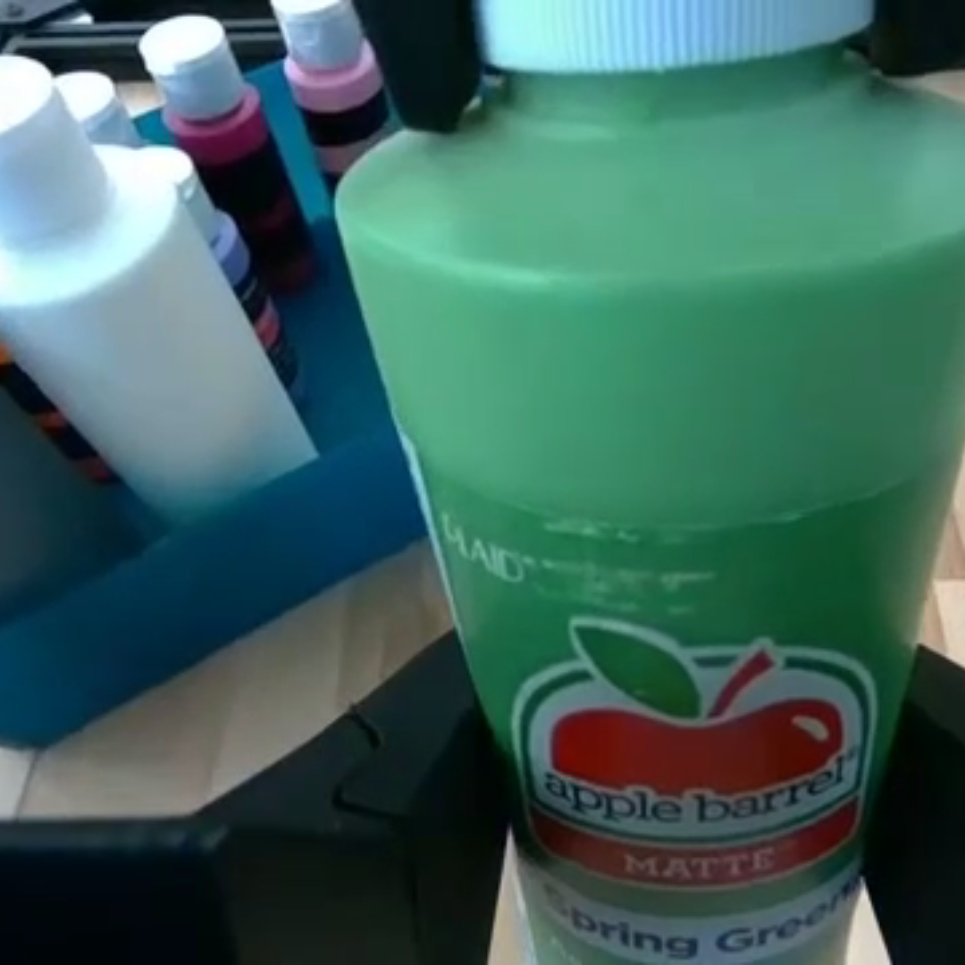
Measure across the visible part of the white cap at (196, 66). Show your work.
Real span ≈ 2.6 cm
Endpoints: (157, 82), (232, 52)
Span in pixels = √((232 − 157)² + (82 − 52)²) = 81 px
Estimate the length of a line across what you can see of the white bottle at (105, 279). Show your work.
Real span ≈ 4.7 cm
Endpoints: (16, 359), (182, 212)
Span in pixels = √((182 − 16)² + (359 − 212)²) = 222 px
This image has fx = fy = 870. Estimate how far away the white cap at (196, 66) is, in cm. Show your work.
Distance = focal length × real span ÷ span in pixels = 870 × 2.6 ÷ 81 = 27.9 cm
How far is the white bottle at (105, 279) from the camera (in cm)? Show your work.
Distance = focal length × real span ÷ span in pixels = 870 × 4.7 ÷ 222 = 18.4 cm
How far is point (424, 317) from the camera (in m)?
0.053
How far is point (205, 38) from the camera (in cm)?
28.2
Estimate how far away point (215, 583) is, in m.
0.240
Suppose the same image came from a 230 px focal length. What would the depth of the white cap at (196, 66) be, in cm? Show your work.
Distance = focal length × real span ÷ span in pixels = 230 × 2.6 ÷ 81 = 7.4 cm
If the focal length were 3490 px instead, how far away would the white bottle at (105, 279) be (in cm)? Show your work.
Distance = focal length × real span ÷ span in pixels = 3490 × 4.7 ÷ 222 = 73.9 cm
